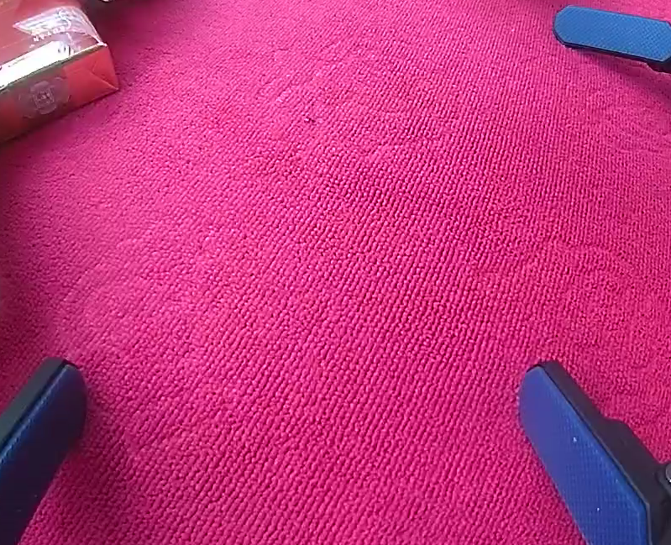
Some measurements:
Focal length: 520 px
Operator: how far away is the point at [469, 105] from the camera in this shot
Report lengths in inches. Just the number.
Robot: 6
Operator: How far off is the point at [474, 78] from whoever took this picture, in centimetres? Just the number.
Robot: 17
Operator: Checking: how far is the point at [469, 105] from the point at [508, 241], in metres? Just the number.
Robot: 0.05
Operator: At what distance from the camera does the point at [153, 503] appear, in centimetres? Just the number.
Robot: 10
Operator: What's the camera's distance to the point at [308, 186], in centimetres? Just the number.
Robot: 14
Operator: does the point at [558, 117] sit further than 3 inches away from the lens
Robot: Yes
